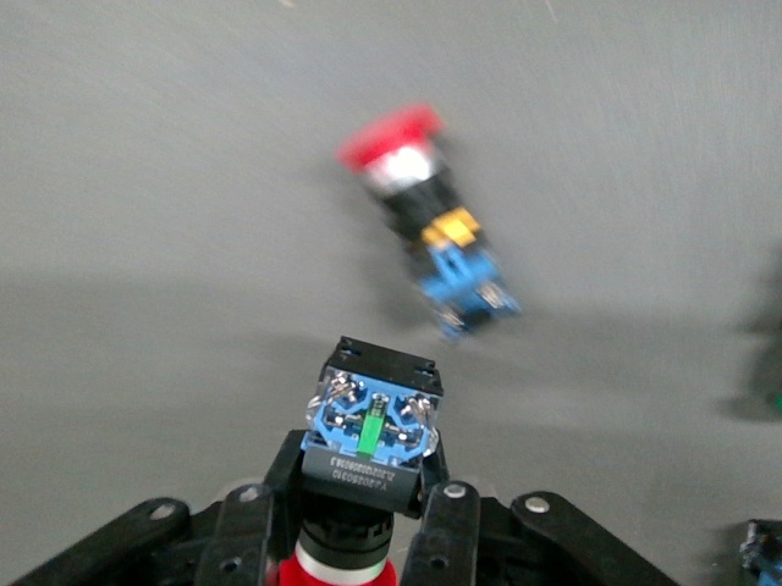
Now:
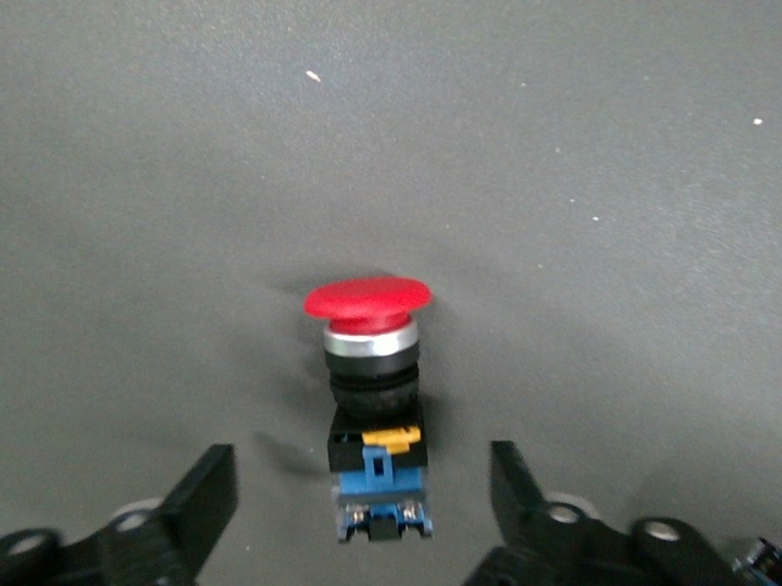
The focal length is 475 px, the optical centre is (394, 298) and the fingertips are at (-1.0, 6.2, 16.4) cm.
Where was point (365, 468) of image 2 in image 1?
[441, 271]
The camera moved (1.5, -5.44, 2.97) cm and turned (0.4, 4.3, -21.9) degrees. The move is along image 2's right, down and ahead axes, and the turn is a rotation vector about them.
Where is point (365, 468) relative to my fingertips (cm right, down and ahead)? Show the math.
Same point in image 1: (441, 271)
Lens distortion: small
Corrected for the turn = (441, 271) rotated by (-0.4, -4.3, 21.9) degrees = (412, 287)
Parallax in y = 287 - 468 = -181 px
Pixels from centre = 287 - 298 = -11 px
Depth = (focal length * move down - pixels from centre * move ahead) / parallax = (475 * (-5.44) - (-11) * 2.97) / (-181) = (-2584 - (-32.67)) / (-181) = -2551.33 / (-181) = 14.1 cm
Right of the camera = (x - centre x) * depth / focal length = (365 - 394) * 14.1 / 475 = -0.9 cm
Down from the camera = (y - centre y) * depth / focal length = (468 - 298) * 14.1 / 475 = 5.0 cm
From the fingertips = (right, down, depth) - fingertips = (-0.9, 5.0, 14.1) - (-1.0, 6.2, 16.4) = (0.1, -1.2, -2.3) cm
Would closing now pinch that exact spot? maybe
